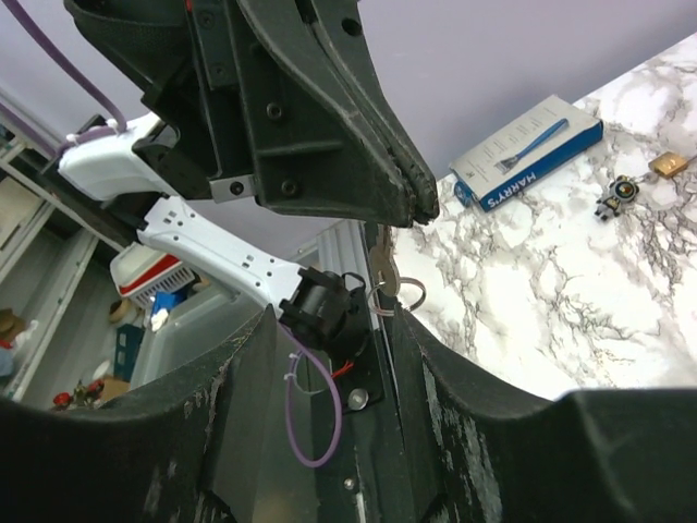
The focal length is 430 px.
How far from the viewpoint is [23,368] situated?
180.5cm

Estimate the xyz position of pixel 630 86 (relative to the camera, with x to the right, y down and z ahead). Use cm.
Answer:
(41.3, -26.2, 62.6)

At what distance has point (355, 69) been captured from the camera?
0.474 feet

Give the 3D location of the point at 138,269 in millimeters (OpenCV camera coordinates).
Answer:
(-1001, 28, 2003)

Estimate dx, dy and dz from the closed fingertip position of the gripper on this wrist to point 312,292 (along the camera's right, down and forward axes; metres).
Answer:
(-0.042, 0.015, 0.375)

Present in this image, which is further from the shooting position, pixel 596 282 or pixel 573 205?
pixel 573 205

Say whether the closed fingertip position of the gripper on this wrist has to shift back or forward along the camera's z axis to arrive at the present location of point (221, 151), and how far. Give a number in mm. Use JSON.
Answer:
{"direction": "forward", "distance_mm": 33}

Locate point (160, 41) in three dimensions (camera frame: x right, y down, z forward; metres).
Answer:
(-0.096, -0.112, 0.213)

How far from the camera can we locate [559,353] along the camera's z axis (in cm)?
45.3

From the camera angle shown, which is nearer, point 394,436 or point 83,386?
point 394,436

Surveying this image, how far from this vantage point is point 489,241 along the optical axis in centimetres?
59.9

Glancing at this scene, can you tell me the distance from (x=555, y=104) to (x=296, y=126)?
0.607 metres

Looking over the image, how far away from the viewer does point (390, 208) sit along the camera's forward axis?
0.128m

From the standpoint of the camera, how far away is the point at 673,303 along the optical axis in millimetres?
421

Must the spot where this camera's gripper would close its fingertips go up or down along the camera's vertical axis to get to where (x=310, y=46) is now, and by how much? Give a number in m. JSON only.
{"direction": "up", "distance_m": 0.094}

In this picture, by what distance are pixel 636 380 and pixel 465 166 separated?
0.390 metres

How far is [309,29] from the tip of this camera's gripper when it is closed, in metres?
0.103

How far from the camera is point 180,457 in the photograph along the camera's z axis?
66 mm

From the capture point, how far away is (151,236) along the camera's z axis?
48.3 cm

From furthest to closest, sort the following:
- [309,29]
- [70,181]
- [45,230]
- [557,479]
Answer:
[45,230], [70,181], [309,29], [557,479]

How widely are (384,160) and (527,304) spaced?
1.438 feet

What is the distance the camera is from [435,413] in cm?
7.4

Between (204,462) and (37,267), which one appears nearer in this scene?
(204,462)

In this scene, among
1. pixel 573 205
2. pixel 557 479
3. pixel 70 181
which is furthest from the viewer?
pixel 573 205

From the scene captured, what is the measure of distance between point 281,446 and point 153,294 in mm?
1685

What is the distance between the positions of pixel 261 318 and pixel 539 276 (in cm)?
46.8

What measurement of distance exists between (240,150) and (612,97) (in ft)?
2.154
